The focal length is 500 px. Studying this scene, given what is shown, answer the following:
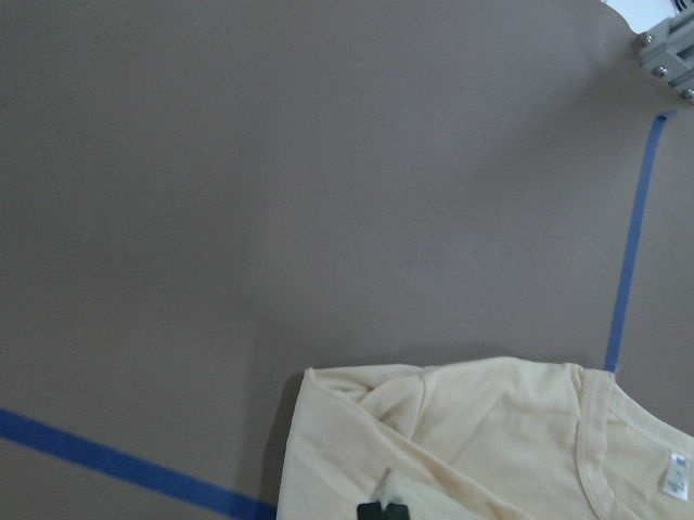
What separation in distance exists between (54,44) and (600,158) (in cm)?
33.8

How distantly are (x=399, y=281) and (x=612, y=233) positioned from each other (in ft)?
0.55

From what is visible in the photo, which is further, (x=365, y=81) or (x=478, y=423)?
(x=365, y=81)

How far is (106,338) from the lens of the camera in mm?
221

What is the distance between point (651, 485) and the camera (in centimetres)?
31.0

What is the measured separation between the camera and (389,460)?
24.4 centimetres

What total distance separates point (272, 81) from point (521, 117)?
16.7 cm

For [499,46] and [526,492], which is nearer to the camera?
[526,492]

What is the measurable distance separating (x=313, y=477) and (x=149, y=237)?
13.5 cm

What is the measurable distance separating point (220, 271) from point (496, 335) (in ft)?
0.53

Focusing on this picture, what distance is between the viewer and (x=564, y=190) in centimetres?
33.6

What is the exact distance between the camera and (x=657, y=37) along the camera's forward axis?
369 millimetres

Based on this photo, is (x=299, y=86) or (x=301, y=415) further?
(x=299, y=86)

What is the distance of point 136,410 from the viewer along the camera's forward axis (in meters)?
0.22

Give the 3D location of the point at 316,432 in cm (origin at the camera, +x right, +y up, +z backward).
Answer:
(-1.5, -8.0, -23.6)

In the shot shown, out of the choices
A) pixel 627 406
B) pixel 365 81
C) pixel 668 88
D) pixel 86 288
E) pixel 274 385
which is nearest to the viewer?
pixel 86 288

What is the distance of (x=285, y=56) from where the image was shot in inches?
11.01

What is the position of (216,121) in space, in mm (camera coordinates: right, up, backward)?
(-67, 72, -258)

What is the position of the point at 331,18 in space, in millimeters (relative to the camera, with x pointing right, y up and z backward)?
(-10, 143, -295)

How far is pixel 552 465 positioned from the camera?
286mm

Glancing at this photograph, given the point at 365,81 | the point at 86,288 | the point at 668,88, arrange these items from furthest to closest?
the point at 668,88 → the point at 365,81 → the point at 86,288

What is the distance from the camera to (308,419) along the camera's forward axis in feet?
0.78
